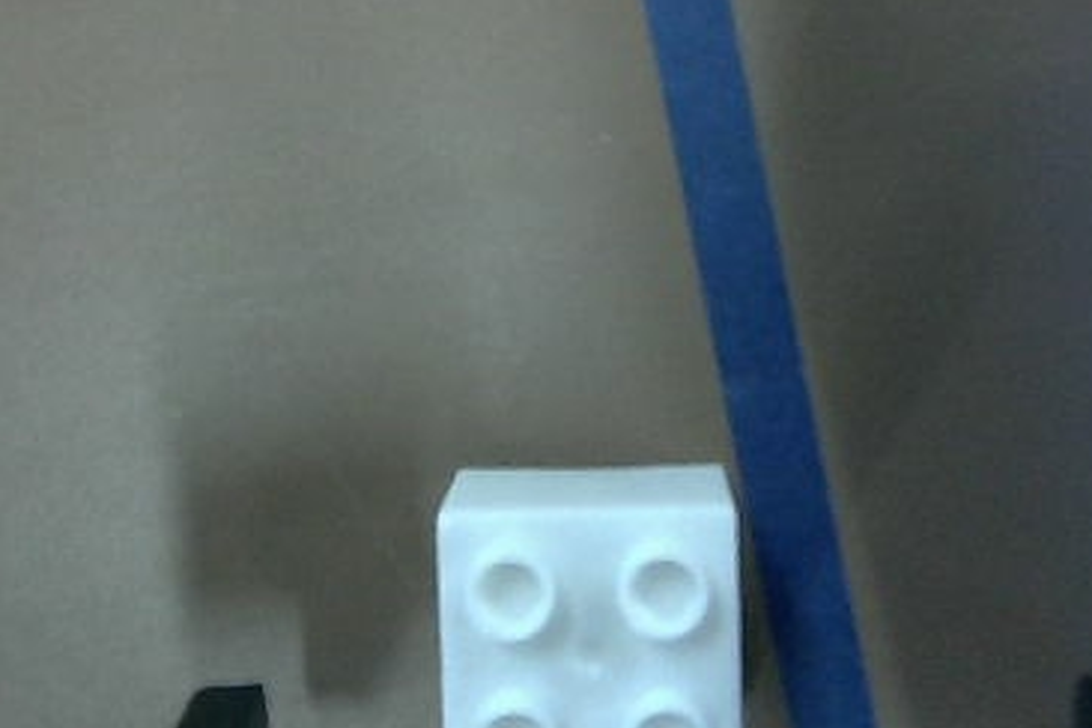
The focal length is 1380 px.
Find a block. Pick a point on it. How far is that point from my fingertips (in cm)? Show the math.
Where the fingertips would meet: at (678, 705), depth ≈ 16.0 cm
Block: at (586, 583), depth ≈ 15.0 cm
Forward = object depth − fingertip depth = 15.0 − 16.0 = -1.0 cm
Right of the fingertips ≈ -1.1 cm
Down from the fingertips ≈ -1.7 cm
Straight-line distance = √(forward² + right² + down²) = √((-1.0)² + (-1.1)² + (-1.7)²) = 2.3 cm
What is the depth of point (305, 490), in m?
0.169
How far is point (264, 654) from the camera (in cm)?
17.0
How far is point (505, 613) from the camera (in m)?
0.149
